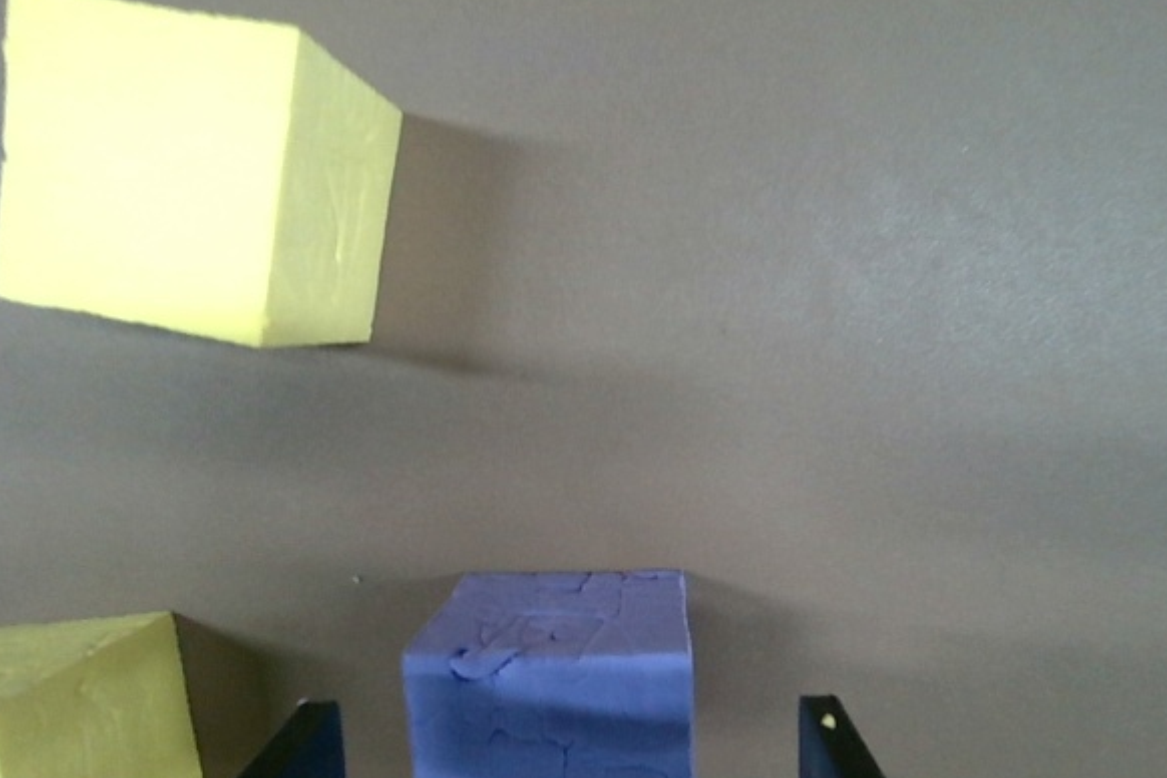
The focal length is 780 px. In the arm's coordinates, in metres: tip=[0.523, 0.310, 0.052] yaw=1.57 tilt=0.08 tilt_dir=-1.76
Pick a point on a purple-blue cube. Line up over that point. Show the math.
Purple-blue cube: pixel (554, 724)
Where the gripper would land: (573, 708)
Gap right in the image ~ -0.003 m
Gap up in the image ~ -0.002 m
Image right, in the arm's axes = (cos(yaw), sin(yaw)) = (cos(1.57), sin(1.57)) = (0.001, 1.000)
Image up, in the arm's axes = (-sin(yaw), cos(yaw)) = (-1.000, 0.001)
Move = gap right * image right + gap up * image up = -0.003 * (0.001, 1.000) + (-0.002) * (-1.000, 0.001) = (0.002, -0.003) m
Goal = tip + move = (0.523, 0.310) + (0.002, -0.003) = (0.525, 0.307) m
Distance to move = sqrt(0.002**2 + (-0.003)**2) = 0.004 m
Lined up before the move (within 0.02 m)? 0.004 < 0.02, so yes
